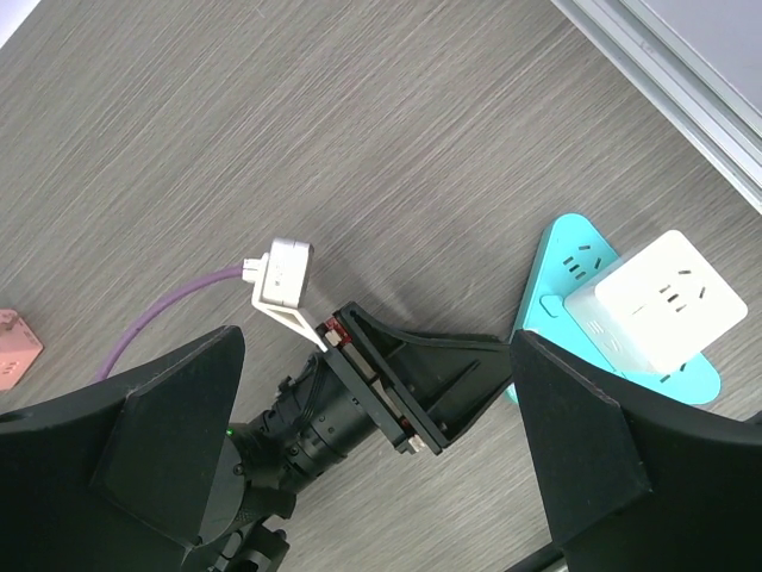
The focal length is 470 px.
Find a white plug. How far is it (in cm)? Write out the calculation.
Position in the image: (660, 304)
Edges: (600, 350), (710, 264)
Span in pixels = √((710 - 600)² + (350 - 264)²) = 140 px
True span ≈ 7.8 cm
Depth = focal length × true span / span in pixels = 470 × 7.8 / 140 = 26.2 cm
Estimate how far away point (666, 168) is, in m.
0.330
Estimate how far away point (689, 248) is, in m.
0.249
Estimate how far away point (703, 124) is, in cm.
32.5
